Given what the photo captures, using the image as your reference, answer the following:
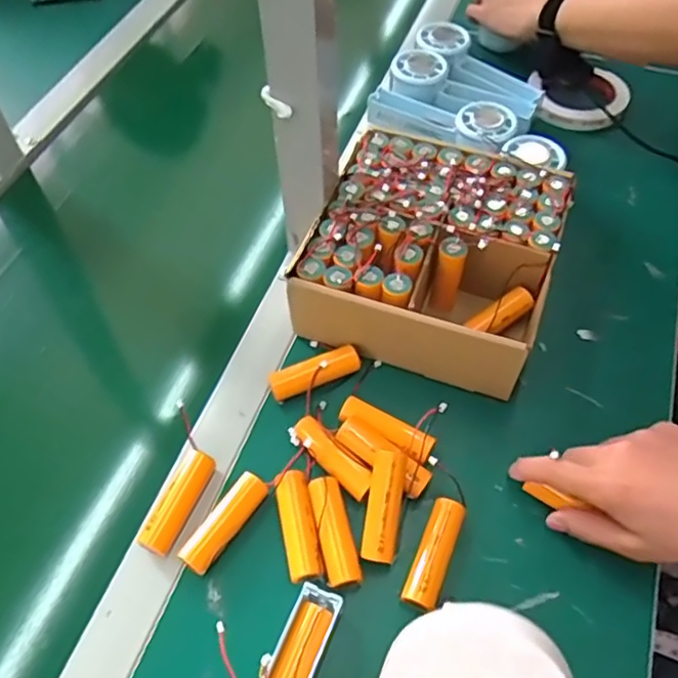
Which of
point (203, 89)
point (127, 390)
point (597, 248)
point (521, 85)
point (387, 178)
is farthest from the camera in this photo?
point (203, 89)

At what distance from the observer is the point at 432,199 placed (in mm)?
521

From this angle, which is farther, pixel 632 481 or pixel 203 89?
pixel 203 89

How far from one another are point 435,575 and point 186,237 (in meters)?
0.738

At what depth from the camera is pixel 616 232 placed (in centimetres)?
60.3

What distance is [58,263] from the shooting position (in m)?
0.755

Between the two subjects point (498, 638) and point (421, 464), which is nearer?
point (498, 638)

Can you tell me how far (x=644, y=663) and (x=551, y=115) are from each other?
52.6 centimetres

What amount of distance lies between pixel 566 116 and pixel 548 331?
0.282 m

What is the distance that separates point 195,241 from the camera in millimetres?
1016

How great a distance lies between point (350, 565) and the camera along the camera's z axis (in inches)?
16.28

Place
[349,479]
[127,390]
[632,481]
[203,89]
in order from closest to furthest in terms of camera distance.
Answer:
[632,481], [349,479], [127,390], [203,89]

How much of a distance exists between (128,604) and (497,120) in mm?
507

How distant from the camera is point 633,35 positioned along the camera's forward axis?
562 millimetres

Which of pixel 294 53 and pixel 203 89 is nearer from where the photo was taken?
pixel 294 53

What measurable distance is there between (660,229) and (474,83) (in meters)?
0.236

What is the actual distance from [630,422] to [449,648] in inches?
10.08

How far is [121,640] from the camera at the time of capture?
1.344ft

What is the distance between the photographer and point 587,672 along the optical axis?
15.42 inches

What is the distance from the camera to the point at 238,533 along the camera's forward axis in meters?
0.434

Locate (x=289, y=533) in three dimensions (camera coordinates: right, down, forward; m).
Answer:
(-0.033, 0.129, 0.427)

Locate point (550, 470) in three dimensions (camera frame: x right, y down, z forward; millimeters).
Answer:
(138, 86, 418)

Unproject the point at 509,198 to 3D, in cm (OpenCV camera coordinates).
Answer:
(13.9, -11.4, 52.2)
